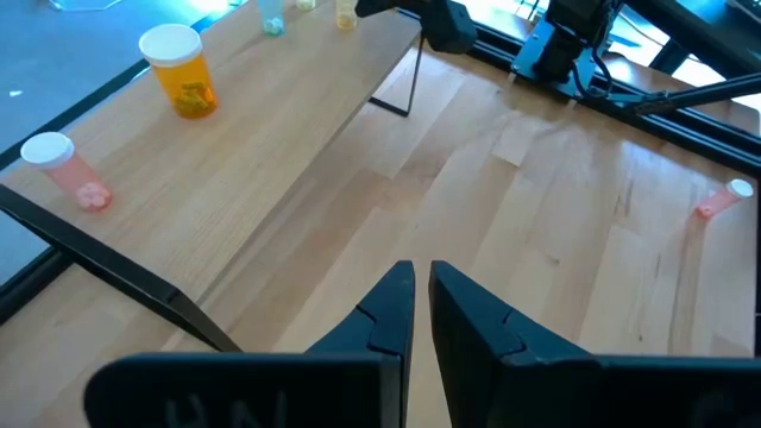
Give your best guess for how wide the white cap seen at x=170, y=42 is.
Approximately 45mm
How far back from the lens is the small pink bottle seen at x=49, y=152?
Approximately 247mm
